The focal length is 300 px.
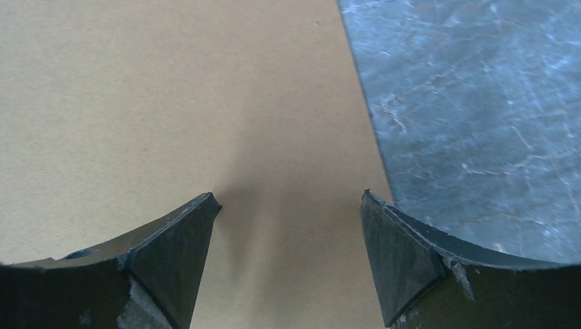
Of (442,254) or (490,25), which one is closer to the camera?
(442,254)

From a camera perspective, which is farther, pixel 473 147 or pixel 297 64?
pixel 297 64

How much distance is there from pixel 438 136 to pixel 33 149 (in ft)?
1.137

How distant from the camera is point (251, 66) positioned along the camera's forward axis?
7.71 inches

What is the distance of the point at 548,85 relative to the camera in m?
0.136

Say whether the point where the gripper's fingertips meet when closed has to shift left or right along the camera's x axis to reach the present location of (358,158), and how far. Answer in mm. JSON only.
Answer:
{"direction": "right", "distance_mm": 40}

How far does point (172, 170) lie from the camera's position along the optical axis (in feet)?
0.707

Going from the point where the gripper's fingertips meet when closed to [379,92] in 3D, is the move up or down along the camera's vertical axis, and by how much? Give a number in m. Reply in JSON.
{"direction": "up", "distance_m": 0.058}

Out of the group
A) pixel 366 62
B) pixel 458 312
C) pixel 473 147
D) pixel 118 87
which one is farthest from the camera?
pixel 118 87

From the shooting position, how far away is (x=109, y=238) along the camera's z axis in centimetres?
23.2

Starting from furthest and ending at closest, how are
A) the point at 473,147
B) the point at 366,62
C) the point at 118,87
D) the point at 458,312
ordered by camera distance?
the point at 118,87, the point at 366,62, the point at 473,147, the point at 458,312

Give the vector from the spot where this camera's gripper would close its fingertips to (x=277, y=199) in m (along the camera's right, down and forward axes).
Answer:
(-0.005, 0.004, 0.032)

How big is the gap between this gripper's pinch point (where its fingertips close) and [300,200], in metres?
0.028

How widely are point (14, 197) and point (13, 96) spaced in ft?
0.343

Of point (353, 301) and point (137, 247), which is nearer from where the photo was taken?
point (137, 247)

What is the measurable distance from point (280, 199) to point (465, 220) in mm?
99

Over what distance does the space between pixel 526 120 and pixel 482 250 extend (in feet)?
0.313

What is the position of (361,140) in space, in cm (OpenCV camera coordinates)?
(4.0, -1.4, 16.5)

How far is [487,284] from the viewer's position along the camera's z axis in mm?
54

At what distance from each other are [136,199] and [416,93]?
20.7 cm

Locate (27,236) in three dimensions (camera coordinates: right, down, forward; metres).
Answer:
(-0.242, 0.065, 0.272)

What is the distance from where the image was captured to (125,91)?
0.786 feet

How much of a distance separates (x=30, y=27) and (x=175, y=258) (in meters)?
0.347

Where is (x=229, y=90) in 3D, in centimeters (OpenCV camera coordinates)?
(-4.1, -5.1, 20.2)

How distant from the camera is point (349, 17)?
175mm

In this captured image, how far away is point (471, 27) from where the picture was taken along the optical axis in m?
0.149

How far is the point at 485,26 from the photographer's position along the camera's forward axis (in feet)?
0.481
